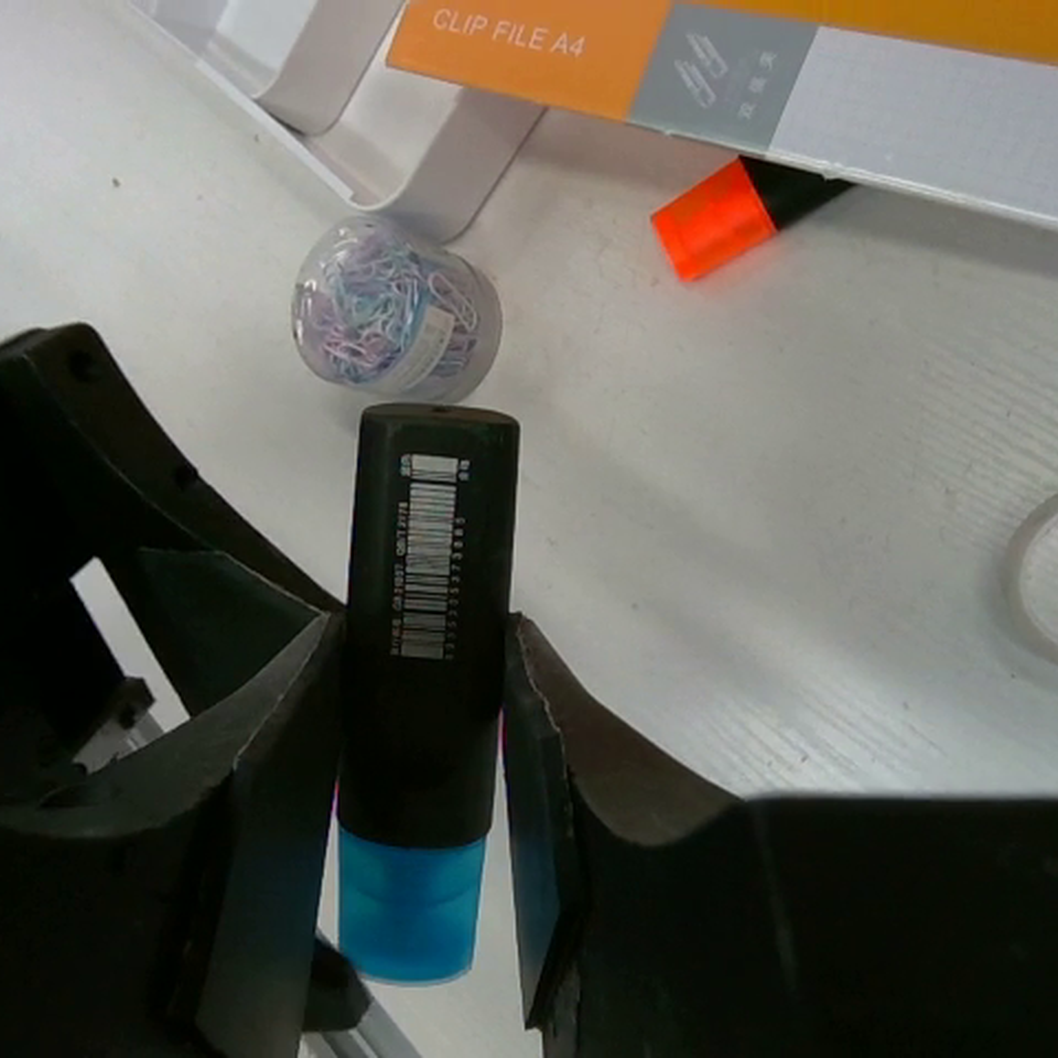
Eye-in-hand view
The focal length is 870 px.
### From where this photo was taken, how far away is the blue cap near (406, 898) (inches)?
5.8

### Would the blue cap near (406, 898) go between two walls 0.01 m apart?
no

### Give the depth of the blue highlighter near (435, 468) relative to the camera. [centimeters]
12.7

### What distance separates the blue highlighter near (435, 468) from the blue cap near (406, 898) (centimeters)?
7.5

